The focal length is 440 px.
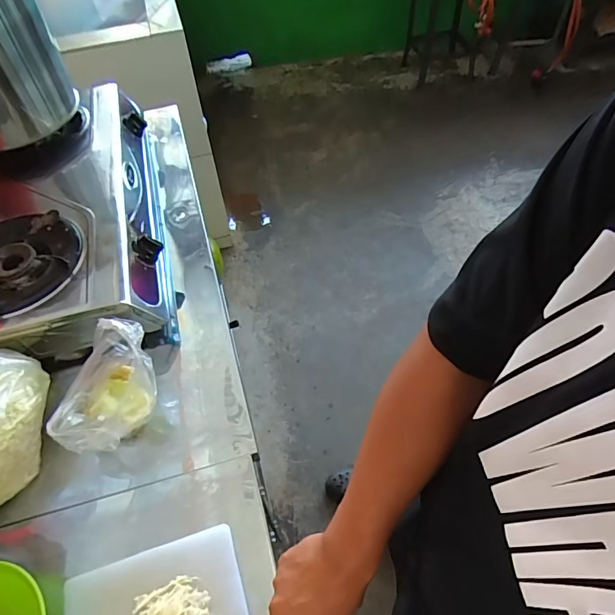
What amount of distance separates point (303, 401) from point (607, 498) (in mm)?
1271

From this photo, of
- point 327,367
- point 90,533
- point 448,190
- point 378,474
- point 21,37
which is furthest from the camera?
point 448,190

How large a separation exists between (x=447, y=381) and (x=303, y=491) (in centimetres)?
106.2

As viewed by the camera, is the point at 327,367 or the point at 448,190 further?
the point at 448,190

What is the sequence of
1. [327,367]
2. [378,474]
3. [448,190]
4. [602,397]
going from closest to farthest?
[602,397] < [378,474] < [327,367] < [448,190]

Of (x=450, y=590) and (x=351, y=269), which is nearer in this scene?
(x=450, y=590)

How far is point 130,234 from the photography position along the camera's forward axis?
0.76m

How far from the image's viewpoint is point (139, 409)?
2.002ft

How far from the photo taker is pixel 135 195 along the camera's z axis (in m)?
0.84

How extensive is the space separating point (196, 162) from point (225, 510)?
1.36 metres

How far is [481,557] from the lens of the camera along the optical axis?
33.8 cm

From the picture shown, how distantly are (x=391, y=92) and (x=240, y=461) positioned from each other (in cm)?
251.6

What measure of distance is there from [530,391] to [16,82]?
0.98 meters

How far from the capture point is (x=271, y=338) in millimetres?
1641

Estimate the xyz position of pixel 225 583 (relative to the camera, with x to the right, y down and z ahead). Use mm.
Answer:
(-98, 331, 501)

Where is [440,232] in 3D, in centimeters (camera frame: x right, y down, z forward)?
(56.7, -31.6, 192.8)

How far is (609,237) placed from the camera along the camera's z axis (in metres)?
0.24

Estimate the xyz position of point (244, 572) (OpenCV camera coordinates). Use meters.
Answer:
(-0.078, 0.329, 0.520)

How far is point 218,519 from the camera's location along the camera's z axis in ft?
1.81

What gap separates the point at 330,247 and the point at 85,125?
109.5cm

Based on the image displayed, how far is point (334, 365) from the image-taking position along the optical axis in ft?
5.13

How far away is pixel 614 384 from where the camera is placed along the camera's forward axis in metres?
0.23
